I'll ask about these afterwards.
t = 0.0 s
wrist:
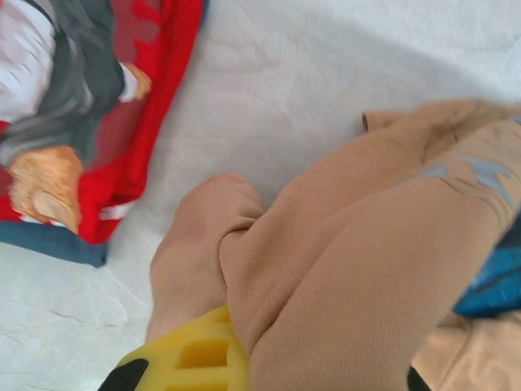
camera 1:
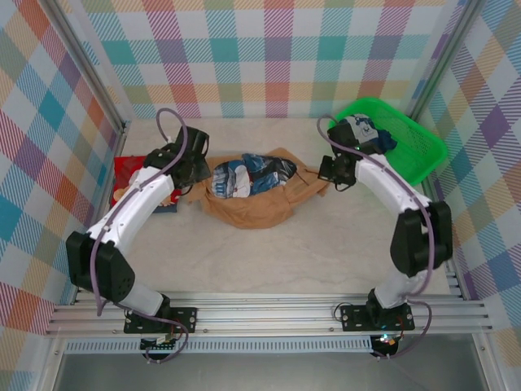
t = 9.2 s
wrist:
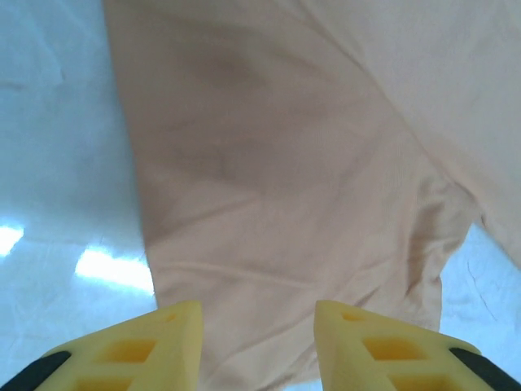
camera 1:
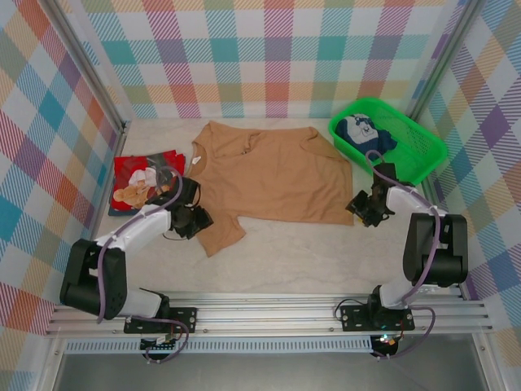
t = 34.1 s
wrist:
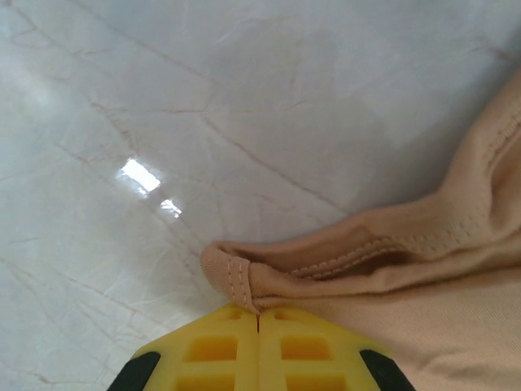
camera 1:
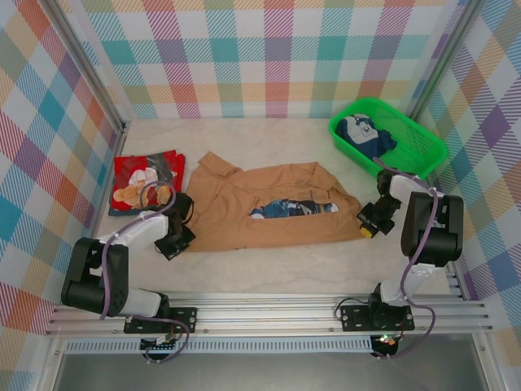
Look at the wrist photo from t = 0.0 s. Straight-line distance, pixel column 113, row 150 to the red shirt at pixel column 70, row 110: 0.044 m.
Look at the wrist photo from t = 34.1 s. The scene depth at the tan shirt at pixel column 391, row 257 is 0.082 m.
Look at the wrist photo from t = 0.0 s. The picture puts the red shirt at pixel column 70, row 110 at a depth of 0.223 m.
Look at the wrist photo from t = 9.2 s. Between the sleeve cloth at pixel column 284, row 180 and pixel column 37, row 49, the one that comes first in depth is pixel column 37, row 49.
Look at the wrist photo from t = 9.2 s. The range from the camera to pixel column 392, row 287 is 0.165 m.
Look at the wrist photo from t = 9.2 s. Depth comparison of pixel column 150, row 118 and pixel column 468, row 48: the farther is pixel column 468, row 48.
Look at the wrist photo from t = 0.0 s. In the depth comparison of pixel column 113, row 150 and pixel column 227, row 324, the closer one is pixel column 227, row 324.
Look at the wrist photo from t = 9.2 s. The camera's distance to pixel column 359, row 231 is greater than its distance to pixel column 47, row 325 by 0.031 m.
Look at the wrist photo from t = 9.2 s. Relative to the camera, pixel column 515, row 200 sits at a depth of 0.174 m.
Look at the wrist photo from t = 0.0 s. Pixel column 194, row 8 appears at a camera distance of 0.259 m.
